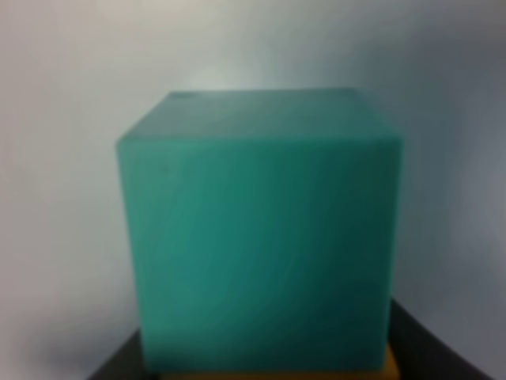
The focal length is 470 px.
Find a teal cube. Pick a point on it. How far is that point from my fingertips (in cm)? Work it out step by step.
Where the fingertips would meet: pixel (269, 315), depth: about 12.0 cm
Teal cube: pixel (260, 229), depth: about 7.0 cm
Forward = object depth - fingertip depth = 7.0 - 12.0 = -5.0 cm
Right of the fingertips: about -0.3 cm
Down from the fingertips: about -2.5 cm
Distance = sqrt(forward^2 + right^2 + down^2) = sqrt((-5.0)^2 + (-0.3)^2 + (-2.5)^2) = 5.6 cm
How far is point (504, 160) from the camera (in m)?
0.107
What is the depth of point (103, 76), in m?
0.097
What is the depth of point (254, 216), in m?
0.069
